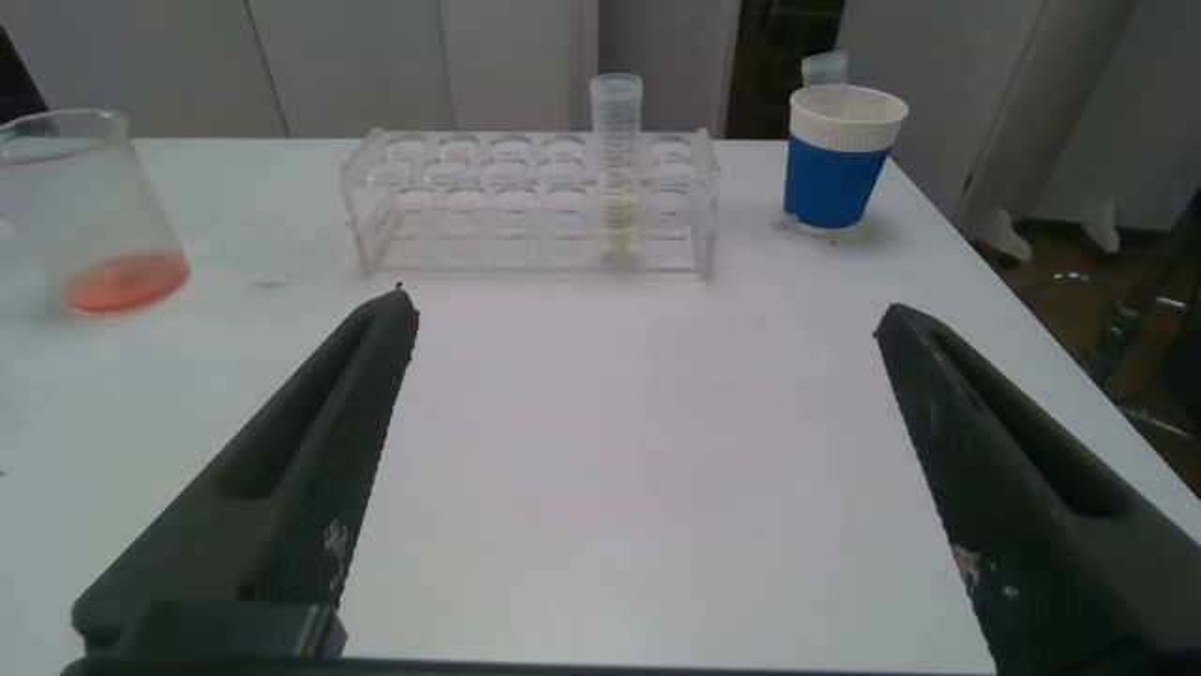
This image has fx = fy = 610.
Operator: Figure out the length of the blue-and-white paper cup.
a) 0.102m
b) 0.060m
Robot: a) 0.102m
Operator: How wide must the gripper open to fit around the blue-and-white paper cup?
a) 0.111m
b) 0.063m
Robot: b) 0.063m
